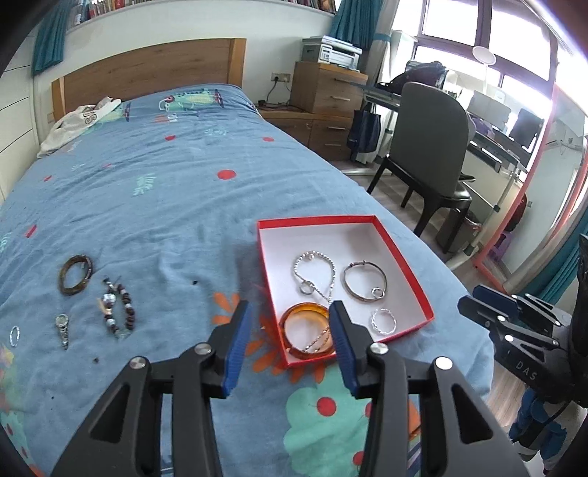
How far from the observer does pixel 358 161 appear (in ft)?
6.35

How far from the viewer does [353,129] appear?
1.49 metres

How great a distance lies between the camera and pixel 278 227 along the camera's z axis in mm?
342

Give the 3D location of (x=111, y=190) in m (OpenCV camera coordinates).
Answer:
(-0.423, -0.132, 0.397)

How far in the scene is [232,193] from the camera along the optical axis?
1.417ft

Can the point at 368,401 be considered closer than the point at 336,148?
Yes

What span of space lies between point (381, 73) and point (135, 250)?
2074 mm

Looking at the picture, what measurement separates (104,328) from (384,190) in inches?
72.36

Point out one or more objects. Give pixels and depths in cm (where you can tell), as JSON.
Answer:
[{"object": "dark bangle", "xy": [75, 275]}, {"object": "silver bead chain", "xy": [316, 271]}, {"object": "thin metal bangle", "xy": [364, 281]}, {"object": "amber bangle", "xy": [305, 331]}, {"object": "ring", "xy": [14, 335]}, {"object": "red box", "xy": [418, 293], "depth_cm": 27.9}]

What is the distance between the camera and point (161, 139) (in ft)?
2.09

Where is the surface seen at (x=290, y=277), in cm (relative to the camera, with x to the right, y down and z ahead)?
(0.0, 4.3, 31.1)

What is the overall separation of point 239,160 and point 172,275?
38.9cm

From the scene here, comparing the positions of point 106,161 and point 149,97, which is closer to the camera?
point 106,161

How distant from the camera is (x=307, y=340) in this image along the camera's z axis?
0.823 ft

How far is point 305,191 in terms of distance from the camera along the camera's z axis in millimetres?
468

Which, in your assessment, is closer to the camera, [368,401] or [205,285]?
[368,401]

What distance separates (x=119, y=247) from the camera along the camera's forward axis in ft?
0.95

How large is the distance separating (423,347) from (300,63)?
2.02m
